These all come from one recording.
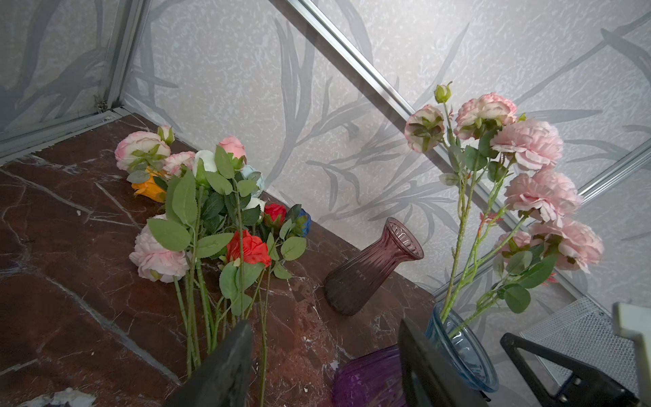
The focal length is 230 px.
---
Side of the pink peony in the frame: right.
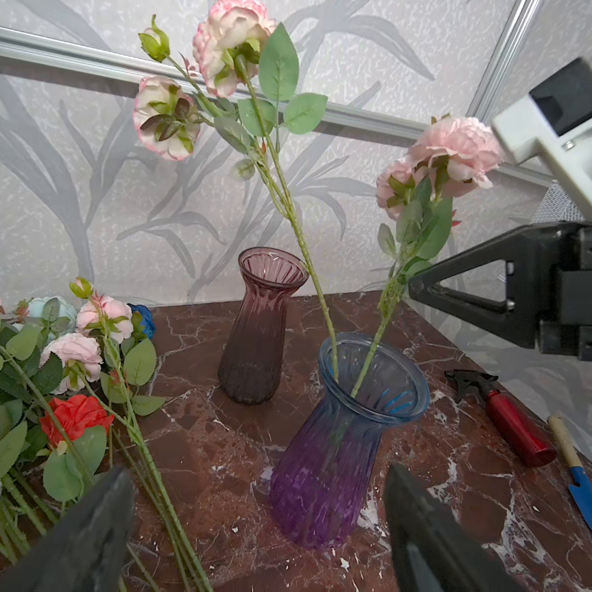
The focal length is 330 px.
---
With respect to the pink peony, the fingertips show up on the left side of the frame.
